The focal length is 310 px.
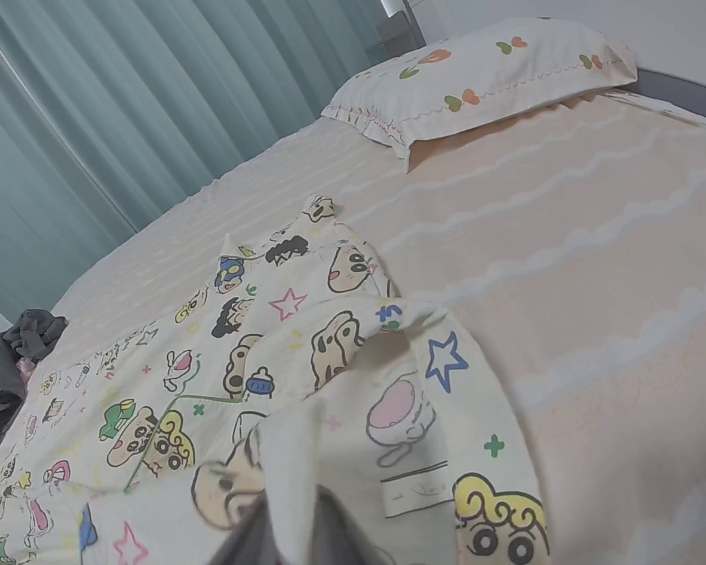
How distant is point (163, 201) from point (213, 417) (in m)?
1.662

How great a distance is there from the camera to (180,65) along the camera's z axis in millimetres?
1142

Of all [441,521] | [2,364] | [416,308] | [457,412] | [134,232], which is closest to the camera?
[441,521]

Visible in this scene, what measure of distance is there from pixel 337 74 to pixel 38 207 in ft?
5.989

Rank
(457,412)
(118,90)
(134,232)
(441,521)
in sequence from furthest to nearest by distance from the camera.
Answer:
(134,232)
(118,90)
(457,412)
(441,521)

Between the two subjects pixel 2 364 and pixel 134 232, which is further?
pixel 134 232

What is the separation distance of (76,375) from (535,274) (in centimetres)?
52.9

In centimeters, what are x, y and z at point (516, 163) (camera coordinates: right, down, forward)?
(16.3, -11.8, 29.2)

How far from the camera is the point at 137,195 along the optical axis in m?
1.393

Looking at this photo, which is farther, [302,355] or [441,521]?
[302,355]

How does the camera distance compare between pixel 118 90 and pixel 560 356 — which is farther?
pixel 118 90

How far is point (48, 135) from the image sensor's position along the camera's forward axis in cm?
107.6

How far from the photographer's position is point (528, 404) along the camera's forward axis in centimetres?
12.1

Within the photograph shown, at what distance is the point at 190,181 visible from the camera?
56.46 inches

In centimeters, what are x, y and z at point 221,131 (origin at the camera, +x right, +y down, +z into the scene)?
(-59.5, -74.7, 134.9)

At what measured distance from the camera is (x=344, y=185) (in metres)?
0.407

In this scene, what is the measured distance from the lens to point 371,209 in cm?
31.9

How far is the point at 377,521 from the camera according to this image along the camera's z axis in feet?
0.329

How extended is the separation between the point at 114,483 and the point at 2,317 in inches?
116.27

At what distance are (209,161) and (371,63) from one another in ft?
2.991

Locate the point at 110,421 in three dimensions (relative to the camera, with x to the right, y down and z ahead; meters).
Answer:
(-0.216, 0.122, 0.205)

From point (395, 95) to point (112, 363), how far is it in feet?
1.616

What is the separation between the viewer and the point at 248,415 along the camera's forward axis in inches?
6.49
